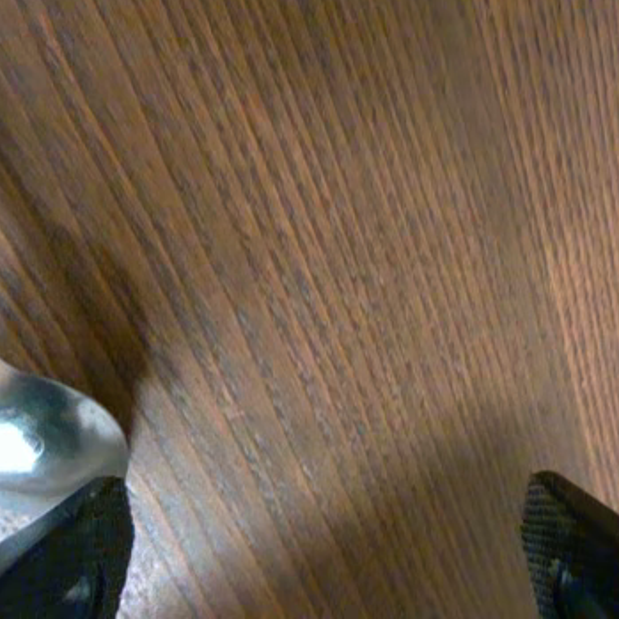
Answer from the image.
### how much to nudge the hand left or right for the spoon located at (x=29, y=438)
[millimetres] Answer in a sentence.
The left/right gap between the gripper fingers and the spoon located at (x=29, y=438) measures 54mm to the left.

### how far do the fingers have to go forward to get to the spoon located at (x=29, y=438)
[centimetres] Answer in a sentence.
The approach-axis offset between the TCP and the spoon located at (x=29, y=438) is 1.2cm.

